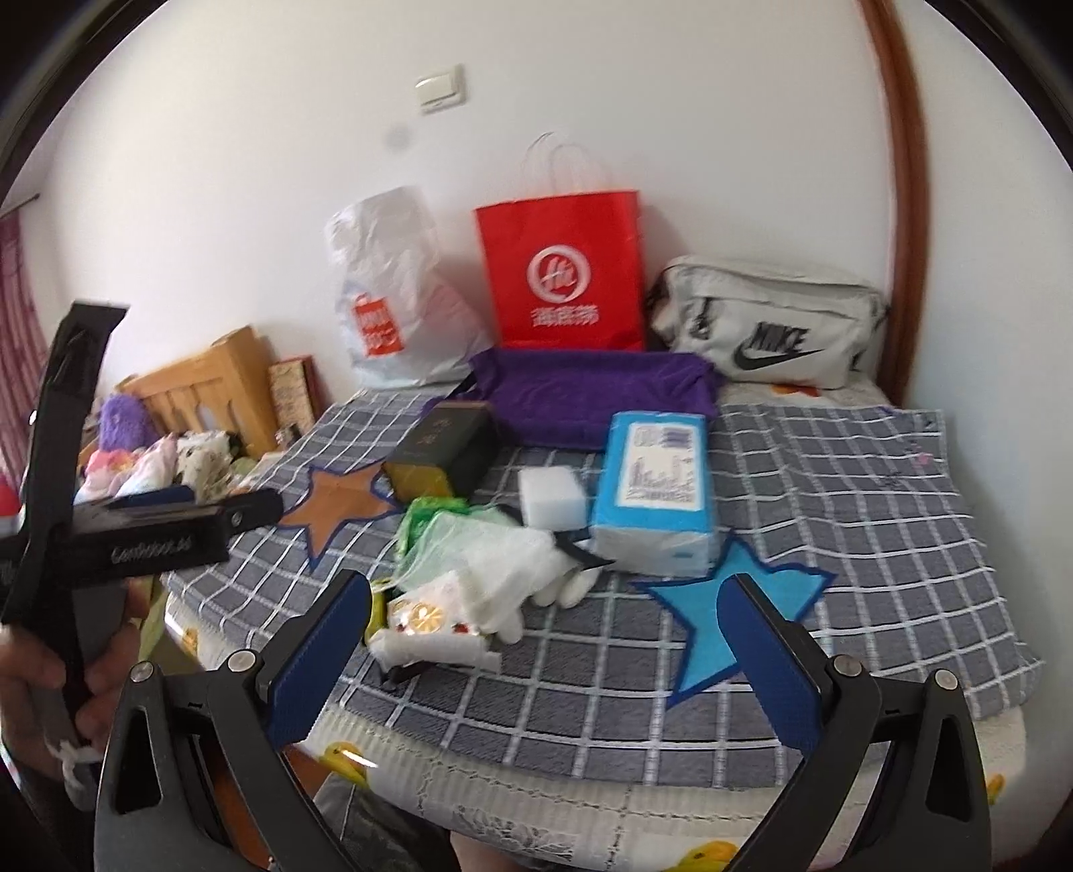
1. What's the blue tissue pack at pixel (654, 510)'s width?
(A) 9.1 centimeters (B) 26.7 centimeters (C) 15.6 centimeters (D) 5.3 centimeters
A
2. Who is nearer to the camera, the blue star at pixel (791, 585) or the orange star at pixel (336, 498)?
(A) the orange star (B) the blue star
B
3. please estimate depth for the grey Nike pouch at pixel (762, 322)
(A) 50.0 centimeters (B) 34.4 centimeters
A
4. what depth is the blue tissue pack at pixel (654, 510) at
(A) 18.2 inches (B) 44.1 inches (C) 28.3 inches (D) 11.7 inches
D
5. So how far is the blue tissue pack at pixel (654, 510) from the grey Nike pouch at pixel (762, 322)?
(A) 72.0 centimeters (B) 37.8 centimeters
B
